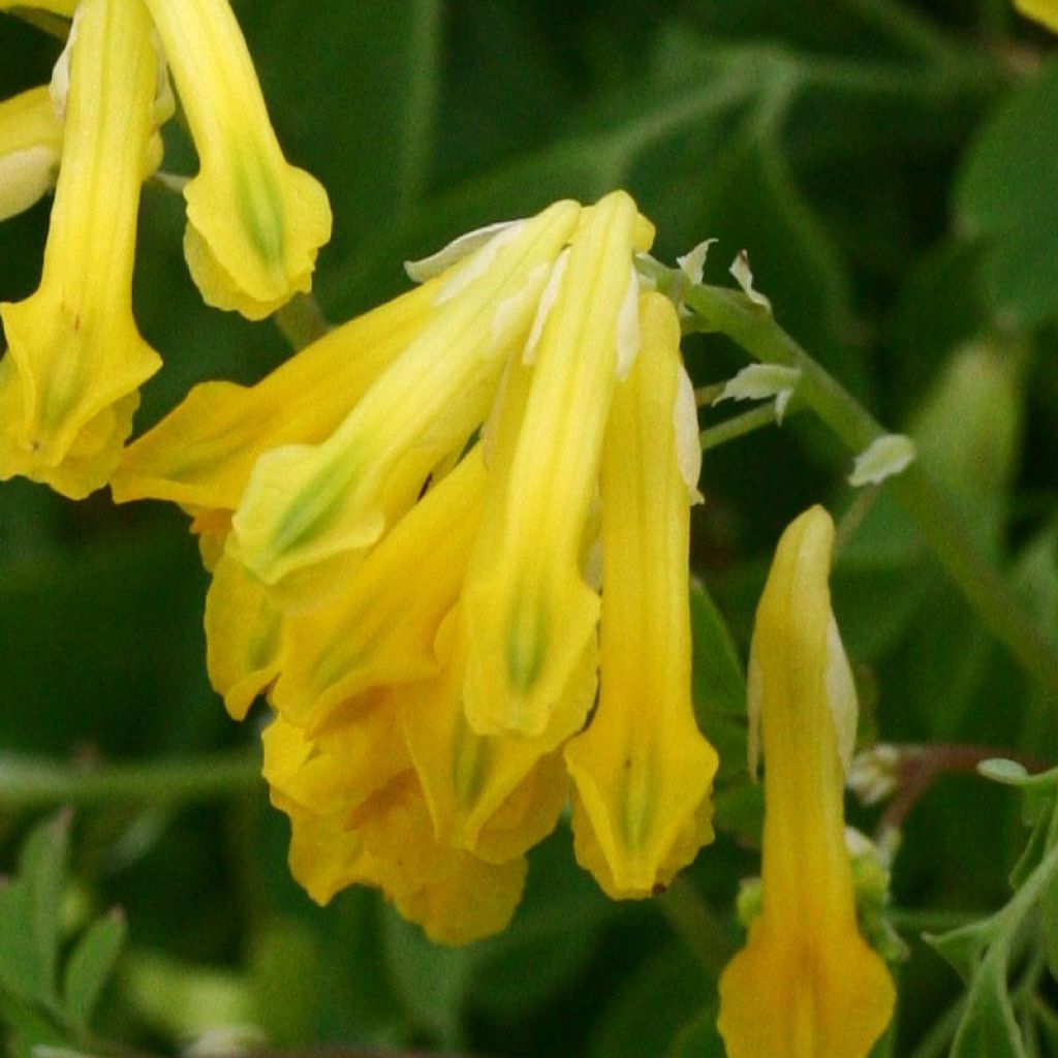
1. How far does the camera sit from the blurred green leaf at (92,965)? Use metres.
The z-distance from the camera to the blurred green leaf at (92,965) is 0.092 meters.
2. Which is nearer in depth, the yellow tubular flower at (643,641) or point (1016,699)?
Of the yellow tubular flower at (643,641) and point (1016,699), nearest the camera position is the yellow tubular flower at (643,641).
3. Measure the yellow tubular flower at (643,641) to the blurred green leaf at (92,965), straight line. Use metres.
The estimated distance from the blurred green leaf at (92,965) to the yellow tubular flower at (643,641) is 0.028 meters.
4. How far is point (883,623) to point (384,257)? Use metres.
Point (883,623) and point (384,257) are 0.025 meters apart.
5. What is the true 3D distance from point (1016,699) to point (1037,220)? Use metres.
As the crow flies, point (1016,699) to point (1037,220) is 0.019 meters.
